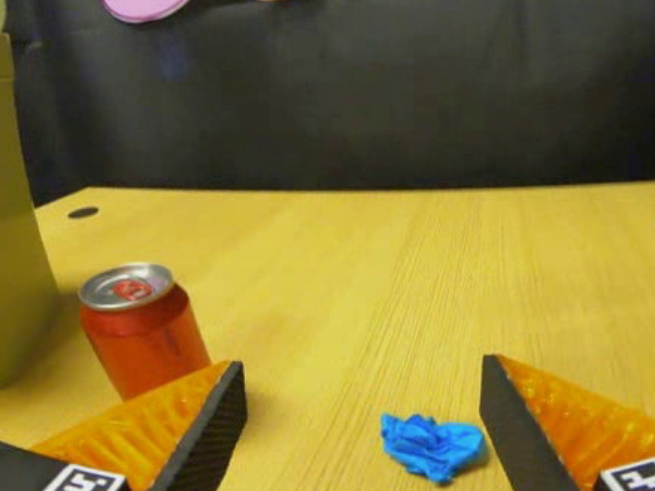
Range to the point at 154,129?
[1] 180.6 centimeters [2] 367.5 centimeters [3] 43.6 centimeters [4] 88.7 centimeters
4
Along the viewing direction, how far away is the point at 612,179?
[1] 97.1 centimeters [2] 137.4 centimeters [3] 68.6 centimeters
3
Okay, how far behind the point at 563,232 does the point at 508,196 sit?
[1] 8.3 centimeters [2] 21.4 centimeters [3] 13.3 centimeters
3
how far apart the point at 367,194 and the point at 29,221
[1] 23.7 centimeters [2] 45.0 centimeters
2
